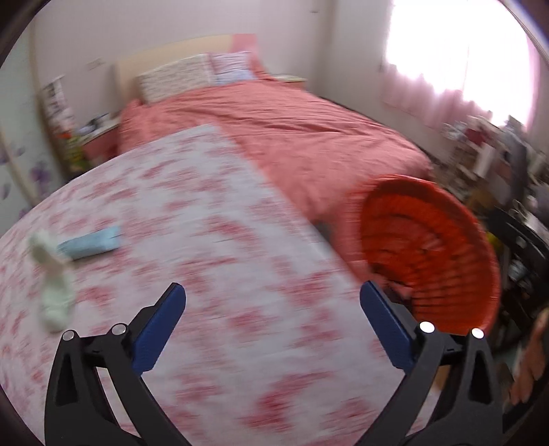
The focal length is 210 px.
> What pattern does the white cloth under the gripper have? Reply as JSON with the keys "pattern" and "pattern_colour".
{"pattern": "floral", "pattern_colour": "pinkish red"}
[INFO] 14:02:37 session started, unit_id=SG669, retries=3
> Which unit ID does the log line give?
SG669
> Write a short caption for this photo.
Gripper over a flowered cloth in a bedroom
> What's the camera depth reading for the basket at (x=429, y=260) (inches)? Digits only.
13.4
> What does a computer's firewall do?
Filters network traffic
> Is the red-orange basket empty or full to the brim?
Nearly empty
